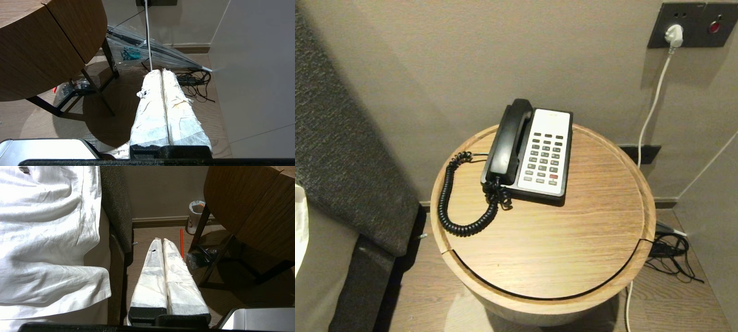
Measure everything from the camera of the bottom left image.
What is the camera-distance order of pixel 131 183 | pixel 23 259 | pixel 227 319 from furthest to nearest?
pixel 131 183
pixel 227 319
pixel 23 259

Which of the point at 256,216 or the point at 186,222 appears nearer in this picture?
the point at 256,216

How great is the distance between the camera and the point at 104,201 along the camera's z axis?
41.0 centimetres

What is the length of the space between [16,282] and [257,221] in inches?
15.60

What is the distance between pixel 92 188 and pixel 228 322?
0.501 m

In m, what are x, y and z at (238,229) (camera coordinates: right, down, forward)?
(0.203, -0.048, 0.339)

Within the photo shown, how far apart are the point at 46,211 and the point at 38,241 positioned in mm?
51

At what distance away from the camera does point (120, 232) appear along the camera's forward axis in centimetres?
56.9

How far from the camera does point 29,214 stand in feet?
0.638

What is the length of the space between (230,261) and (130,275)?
0.530 m

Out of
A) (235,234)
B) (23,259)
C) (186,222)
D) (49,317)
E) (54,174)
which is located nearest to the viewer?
(23,259)

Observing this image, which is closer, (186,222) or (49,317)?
(49,317)

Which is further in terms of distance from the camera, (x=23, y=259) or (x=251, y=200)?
(x=251, y=200)

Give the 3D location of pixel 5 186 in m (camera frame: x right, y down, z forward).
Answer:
(-0.184, -0.082, 0.191)

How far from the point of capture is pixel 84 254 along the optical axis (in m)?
0.273

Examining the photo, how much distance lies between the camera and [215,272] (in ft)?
2.596

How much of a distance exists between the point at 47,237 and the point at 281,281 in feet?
3.206

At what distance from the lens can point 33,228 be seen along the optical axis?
0.640ft

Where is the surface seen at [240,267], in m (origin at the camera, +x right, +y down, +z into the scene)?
(0.489, 0.089, 0.793)

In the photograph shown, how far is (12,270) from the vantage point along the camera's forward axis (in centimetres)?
16.2

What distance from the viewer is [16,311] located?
18.0cm

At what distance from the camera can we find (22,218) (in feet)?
0.619

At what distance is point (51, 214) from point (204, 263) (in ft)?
2.531
